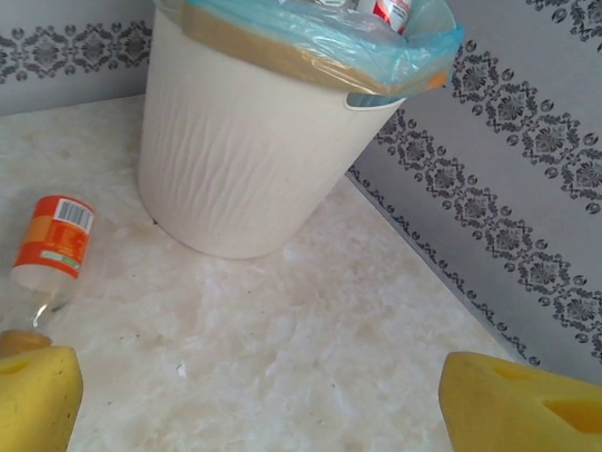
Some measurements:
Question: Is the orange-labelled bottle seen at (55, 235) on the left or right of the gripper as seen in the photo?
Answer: Left

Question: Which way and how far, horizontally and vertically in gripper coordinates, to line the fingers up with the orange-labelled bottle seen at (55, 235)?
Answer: 7.3 inches left, then 4.7 inches down

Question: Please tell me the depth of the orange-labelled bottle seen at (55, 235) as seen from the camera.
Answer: ~15.4 inches

